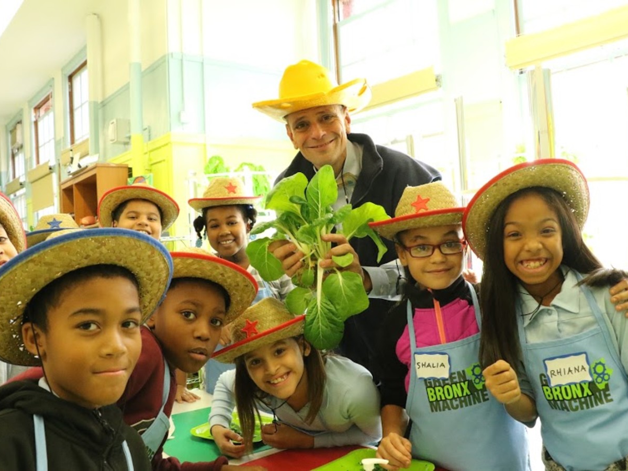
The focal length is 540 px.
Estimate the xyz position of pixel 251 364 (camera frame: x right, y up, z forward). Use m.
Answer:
(-0.19, -0.39, 1.62)

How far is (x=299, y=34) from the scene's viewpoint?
6.50 metres

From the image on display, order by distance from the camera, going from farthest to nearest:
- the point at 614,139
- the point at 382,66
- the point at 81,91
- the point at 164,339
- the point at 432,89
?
the point at 81,91 > the point at 382,66 > the point at 432,89 > the point at 614,139 > the point at 164,339

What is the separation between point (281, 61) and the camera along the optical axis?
6420 millimetres

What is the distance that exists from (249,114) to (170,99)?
0.92m

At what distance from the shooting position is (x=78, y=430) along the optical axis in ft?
3.14

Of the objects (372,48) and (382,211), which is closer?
(382,211)

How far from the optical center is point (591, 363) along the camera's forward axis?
1.31 m

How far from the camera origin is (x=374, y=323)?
201cm

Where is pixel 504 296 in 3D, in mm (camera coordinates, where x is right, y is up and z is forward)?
(502, -162, 1427)

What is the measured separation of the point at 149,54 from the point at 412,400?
18.7 feet

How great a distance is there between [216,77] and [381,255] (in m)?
4.98

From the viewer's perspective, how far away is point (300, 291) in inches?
61.0

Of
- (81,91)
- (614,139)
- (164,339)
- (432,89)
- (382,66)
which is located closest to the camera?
(164,339)

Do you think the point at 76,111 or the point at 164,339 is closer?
the point at 164,339

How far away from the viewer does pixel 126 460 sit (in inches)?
42.0

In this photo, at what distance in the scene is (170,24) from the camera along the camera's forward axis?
18.9 feet

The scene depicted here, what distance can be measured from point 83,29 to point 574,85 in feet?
22.1

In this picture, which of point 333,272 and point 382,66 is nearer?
point 333,272

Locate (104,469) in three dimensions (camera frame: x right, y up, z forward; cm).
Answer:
(-38, -42, 98)

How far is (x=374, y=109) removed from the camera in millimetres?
5470

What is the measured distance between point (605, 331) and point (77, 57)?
9116 mm

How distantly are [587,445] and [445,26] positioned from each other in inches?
166
